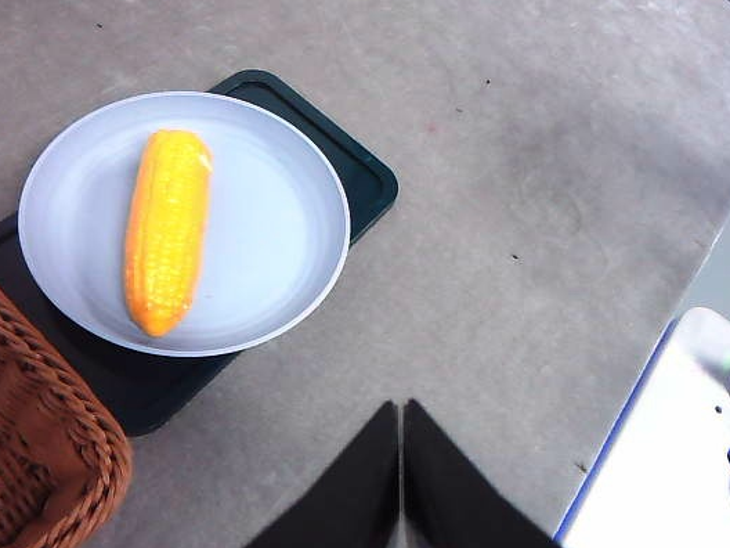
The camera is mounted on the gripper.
In the depth comparison of the black tray near [351, 162] and the basket near [18, 465], the closer one is the basket.
The plate near [288, 230] is at a depth of 456 mm.
The depth of pixel [632, 36] is 674 mm.
Pixel [602, 61] sits deeper in the scene than pixel [409, 231], by 153 mm.
Comparing pixel [39, 56] with pixel [188, 440], the object at greater depth is pixel [39, 56].
